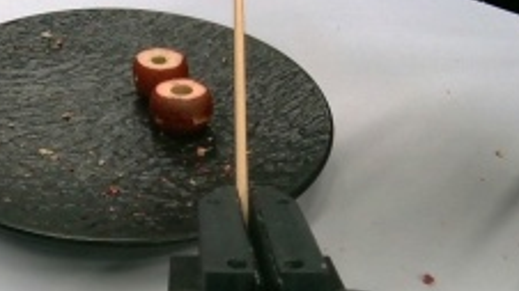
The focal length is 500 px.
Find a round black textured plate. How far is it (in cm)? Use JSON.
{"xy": [28, 138], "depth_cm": 23.5}
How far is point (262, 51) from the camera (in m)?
0.30
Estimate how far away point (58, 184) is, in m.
0.21
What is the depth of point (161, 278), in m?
0.19
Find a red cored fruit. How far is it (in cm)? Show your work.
Position in the image: (161, 65)
Edge pixels: (134, 72), (187, 72)
Span in the image = 187 − 134 = 53 px
Physical span ≈ 2.8 cm
Depth = focal length × physical span ÷ span in the image = 500 × 2.8 ÷ 53 = 26.4 cm
